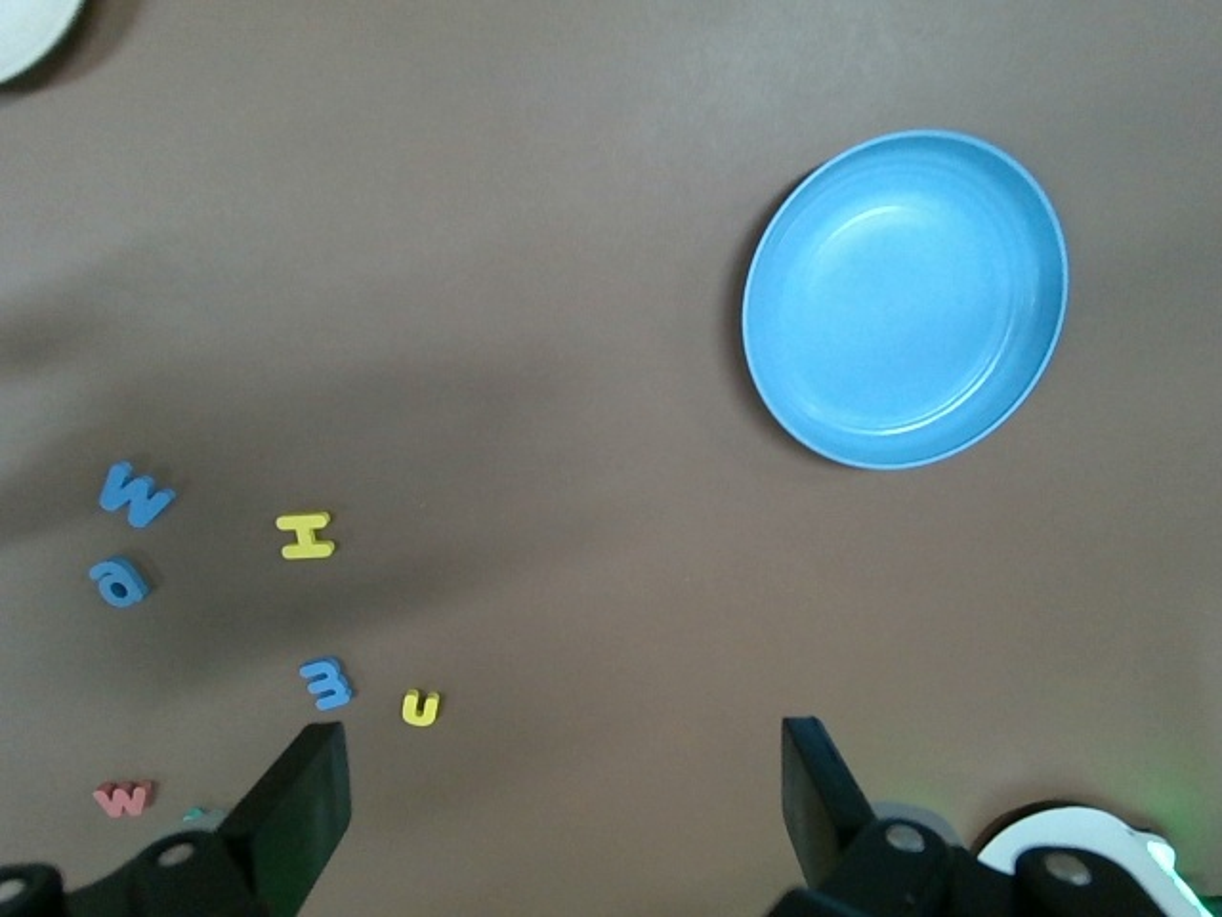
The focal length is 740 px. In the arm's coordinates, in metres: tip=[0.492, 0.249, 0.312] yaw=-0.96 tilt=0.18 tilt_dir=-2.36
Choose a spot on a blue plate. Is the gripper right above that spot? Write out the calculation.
Blue plate: at (905, 297)
Where the gripper would land: (577, 408)
Offset right in the image ≈ 0.203 m
Offset up in the image ≈ 0.068 m
Image right, in the arm's axes = (cos(yaw), sin(yaw)) = (cos(-0.96), sin(-0.96)) = (0.574, -0.819)
Image up, in the arm's axes = (-sin(yaw), cos(yaw)) = (0.819, 0.574)
Move = offset right * image right + offset up * image up = 0.203 * (0.574, -0.819) + 0.068 * (0.819, 0.574) = (0.172, -0.127) m
New position = tip + move = (0.492, 0.249) + (0.172, -0.127) = (0.664, 0.122) m
Length of the move = sqrt(0.172^2 + (-0.127)^2) = 0.214 m
Lined up (within 0.02 m)? 0.214 >= 0.02, so no
